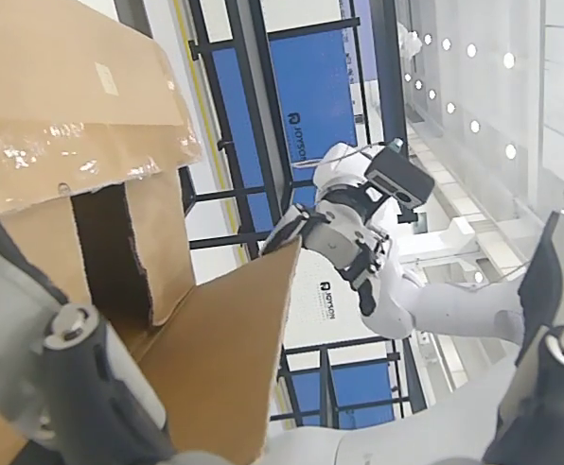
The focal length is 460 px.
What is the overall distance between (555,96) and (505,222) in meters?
1.769

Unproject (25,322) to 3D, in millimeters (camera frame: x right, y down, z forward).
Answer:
(-47, 17, 88)

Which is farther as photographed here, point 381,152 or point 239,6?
point 239,6

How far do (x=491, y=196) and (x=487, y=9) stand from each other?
104.33 inches

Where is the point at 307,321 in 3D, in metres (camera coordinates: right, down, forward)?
(0.208, 0.728, 3.774)

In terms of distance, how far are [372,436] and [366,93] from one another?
2.933 meters

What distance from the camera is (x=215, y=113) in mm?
3443

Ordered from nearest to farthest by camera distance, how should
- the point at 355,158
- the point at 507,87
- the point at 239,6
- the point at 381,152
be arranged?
1. the point at 381,152
2. the point at 355,158
3. the point at 239,6
4. the point at 507,87

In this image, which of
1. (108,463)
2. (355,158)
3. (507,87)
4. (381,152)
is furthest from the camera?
(507,87)

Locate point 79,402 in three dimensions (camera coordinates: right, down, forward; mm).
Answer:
(-33, 27, 78)

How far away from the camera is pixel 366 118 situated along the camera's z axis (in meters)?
3.207

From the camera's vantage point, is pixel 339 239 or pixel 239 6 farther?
pixel 239 6

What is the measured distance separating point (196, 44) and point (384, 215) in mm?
2971

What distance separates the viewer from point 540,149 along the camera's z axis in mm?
5394

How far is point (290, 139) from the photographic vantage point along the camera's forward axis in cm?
334.1

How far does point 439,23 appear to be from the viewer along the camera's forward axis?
6.683m

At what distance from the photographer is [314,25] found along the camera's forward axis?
9.607ft

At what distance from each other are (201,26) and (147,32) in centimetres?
189.9

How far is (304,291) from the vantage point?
362.9 centimetres

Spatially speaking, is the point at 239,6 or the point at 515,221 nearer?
the point at 239,6

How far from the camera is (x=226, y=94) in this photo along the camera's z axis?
10.687 feet

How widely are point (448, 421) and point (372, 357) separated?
3.276 meters

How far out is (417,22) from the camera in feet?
22.357
